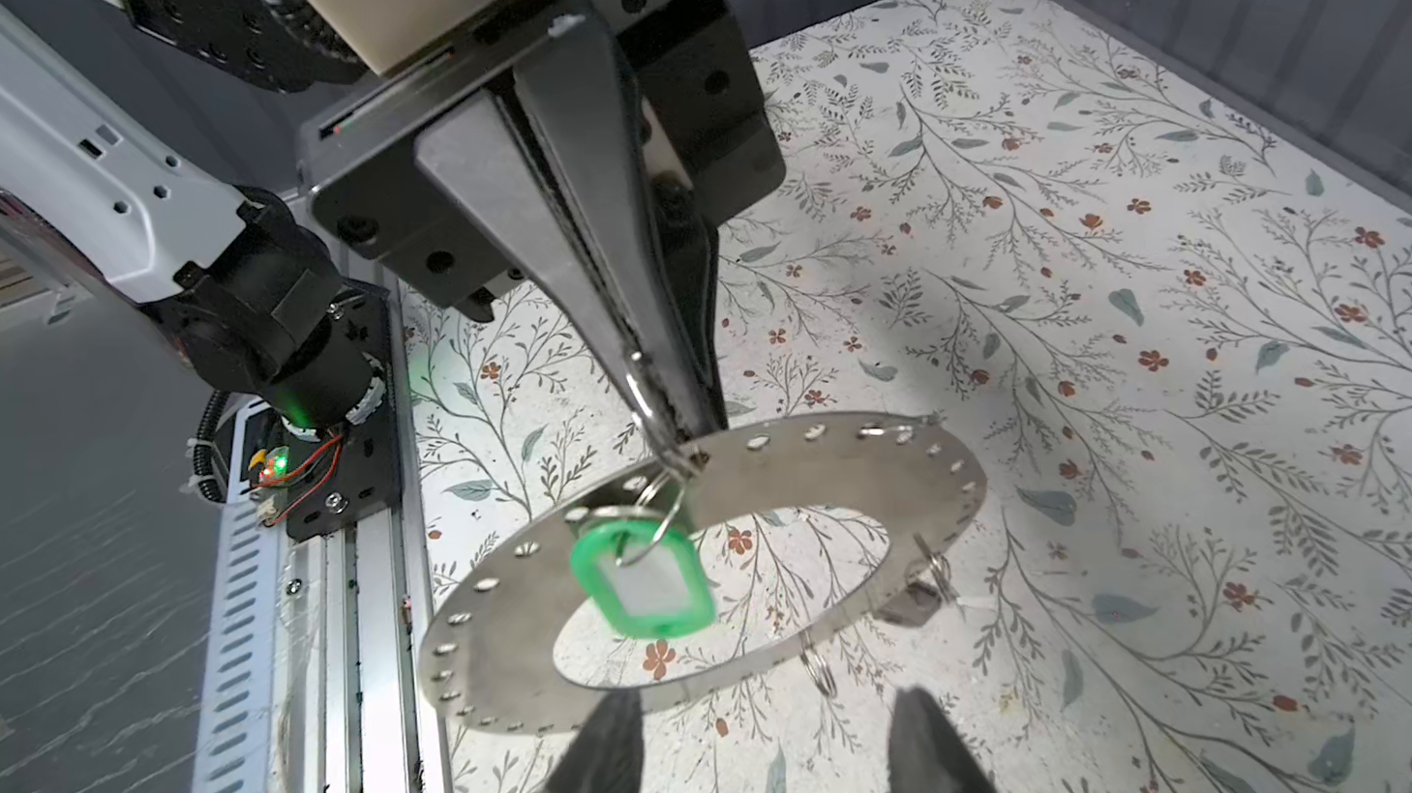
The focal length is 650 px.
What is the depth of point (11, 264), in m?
0.65
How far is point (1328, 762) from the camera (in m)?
0.29
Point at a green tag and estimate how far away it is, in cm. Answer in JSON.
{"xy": [647, 581], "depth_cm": 11.8}
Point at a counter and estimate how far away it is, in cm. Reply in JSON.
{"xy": [1280, 392], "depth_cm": 39.8}
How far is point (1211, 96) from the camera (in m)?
0.57
